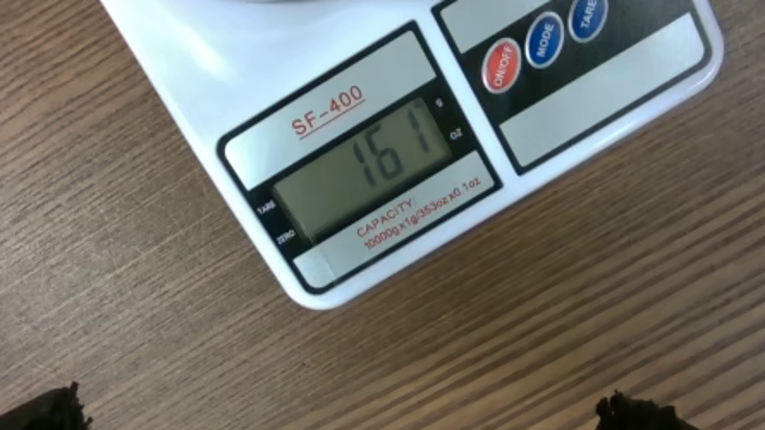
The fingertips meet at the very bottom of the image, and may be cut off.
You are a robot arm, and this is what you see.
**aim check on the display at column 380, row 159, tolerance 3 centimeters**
yep

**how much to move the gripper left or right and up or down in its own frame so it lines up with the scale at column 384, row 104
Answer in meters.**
0.008 meters to the right, 0.033 meters up

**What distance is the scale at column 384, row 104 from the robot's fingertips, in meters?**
0.096 meters

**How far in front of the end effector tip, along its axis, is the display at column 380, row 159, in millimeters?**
85 millimeters

